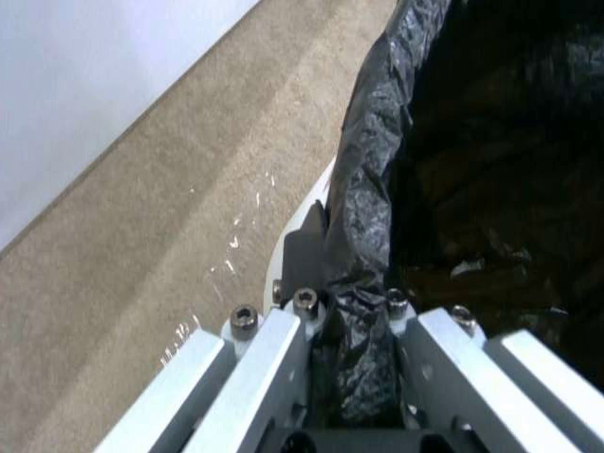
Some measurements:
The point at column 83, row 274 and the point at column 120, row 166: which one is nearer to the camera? The point at column 83, row 274.
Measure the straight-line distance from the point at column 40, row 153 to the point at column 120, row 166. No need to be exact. 107mm.
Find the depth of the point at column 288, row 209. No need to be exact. 529mm.
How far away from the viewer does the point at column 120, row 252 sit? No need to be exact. 419mm.
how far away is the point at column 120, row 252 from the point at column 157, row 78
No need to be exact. 217mm.
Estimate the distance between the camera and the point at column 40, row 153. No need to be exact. 362mm.
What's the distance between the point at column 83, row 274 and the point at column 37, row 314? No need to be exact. 56mm.
